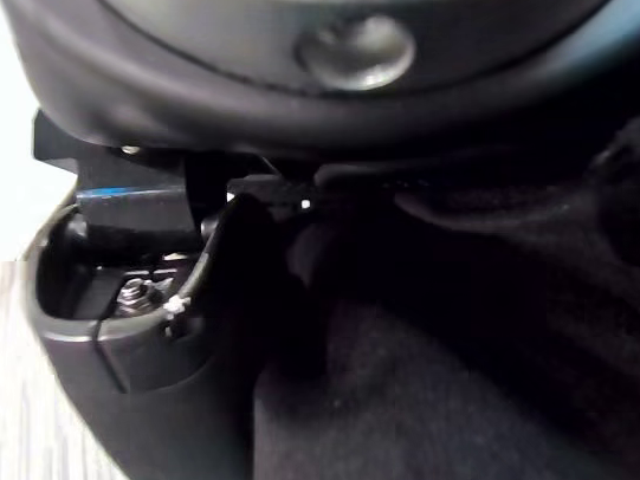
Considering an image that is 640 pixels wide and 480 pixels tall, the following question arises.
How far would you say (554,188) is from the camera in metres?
0.055

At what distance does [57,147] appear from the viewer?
0.180 ft

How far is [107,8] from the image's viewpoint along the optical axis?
0.037 meters

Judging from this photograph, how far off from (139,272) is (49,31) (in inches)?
1.39

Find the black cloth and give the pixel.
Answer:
[472,384]

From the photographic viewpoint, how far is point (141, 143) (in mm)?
50

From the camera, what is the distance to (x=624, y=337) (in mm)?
51

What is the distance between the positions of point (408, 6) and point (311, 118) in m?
0.014

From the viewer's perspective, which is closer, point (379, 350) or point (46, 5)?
point (46, 5)

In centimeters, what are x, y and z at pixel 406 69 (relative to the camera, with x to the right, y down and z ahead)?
(0.9, -1.8, 3.8)

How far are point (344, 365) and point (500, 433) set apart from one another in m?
0.026

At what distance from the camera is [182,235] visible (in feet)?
0.192

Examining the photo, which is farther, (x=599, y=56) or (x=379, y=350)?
(x=379, y=350)

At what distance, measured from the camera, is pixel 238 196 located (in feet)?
0.203

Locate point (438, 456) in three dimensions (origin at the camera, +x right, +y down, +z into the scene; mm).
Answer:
(17, 31, 49)

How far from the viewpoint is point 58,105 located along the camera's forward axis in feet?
0.152
